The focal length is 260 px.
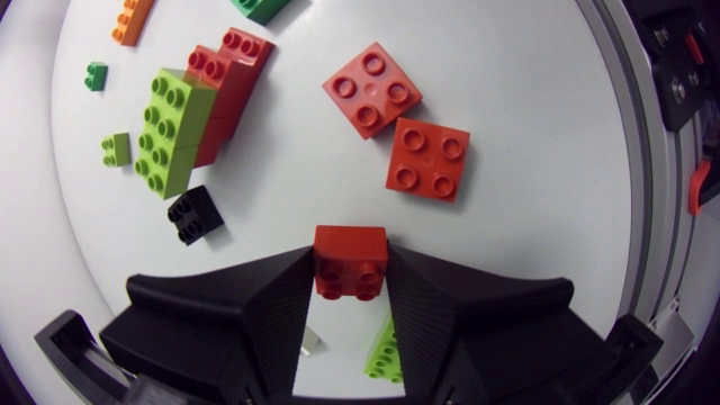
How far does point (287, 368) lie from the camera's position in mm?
63

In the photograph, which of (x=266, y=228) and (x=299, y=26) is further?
(x=266, y=228)

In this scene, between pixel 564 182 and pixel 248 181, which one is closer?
pixel 564 182

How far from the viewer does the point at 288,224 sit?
148 millimetres

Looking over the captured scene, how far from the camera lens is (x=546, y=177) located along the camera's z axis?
0.346 feet

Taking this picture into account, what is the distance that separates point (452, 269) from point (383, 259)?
42mm

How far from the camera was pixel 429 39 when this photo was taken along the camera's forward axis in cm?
10.6

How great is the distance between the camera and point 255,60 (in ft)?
0.391

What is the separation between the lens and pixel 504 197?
11.4 centimetres

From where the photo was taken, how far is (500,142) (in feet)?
0.357

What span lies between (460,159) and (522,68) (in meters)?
0.063

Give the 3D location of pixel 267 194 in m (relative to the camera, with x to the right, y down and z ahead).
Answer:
(-0.048, 0.006, 0.147)

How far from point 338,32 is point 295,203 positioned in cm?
9.6

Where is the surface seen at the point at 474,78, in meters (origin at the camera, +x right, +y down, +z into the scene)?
(0.061, -0.050, 0.105)

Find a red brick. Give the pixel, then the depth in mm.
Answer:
[350,250], 105 mm

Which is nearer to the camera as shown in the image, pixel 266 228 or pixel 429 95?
pixel 429 95

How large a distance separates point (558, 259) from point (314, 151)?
0.529 feet

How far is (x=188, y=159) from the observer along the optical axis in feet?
0.378
